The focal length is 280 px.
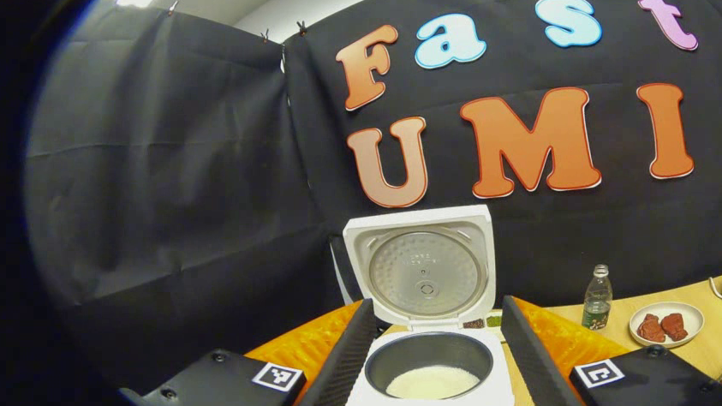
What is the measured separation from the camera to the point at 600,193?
1.621 ft

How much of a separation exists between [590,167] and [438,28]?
0.71m

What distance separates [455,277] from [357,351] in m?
0.36

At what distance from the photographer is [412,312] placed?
1.600ft

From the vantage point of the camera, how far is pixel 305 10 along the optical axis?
114.2 cm

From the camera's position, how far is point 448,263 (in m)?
0.42

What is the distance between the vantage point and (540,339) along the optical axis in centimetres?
8.1

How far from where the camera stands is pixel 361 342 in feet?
0.39

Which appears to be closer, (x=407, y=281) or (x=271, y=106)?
(x=407, y=281)

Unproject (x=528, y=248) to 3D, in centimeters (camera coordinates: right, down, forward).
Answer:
(46.0, 15.4, 65.3)

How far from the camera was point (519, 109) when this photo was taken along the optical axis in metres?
0.61

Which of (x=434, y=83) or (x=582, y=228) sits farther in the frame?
(x=434, y=83)

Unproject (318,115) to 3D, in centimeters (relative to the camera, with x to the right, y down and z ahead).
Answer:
(-20.9, -43.9, 117.0)

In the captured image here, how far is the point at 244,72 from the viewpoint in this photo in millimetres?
1006

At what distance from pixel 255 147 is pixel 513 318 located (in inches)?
41.91

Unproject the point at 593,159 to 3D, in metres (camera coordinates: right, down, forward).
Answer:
(0.573, -0.123, 0.491)

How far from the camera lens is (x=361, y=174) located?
41.93 inches

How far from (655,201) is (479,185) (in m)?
0.53

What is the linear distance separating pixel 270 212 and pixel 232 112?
461 millimetres

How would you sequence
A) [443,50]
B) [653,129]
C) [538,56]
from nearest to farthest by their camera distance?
[653,129] → [538,56] → [443,50]

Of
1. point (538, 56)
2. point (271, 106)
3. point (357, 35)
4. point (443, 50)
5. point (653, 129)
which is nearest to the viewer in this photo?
point (653, 129)

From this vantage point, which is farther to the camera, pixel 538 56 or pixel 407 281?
pixel 538 56

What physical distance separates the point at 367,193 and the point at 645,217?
94.9cm
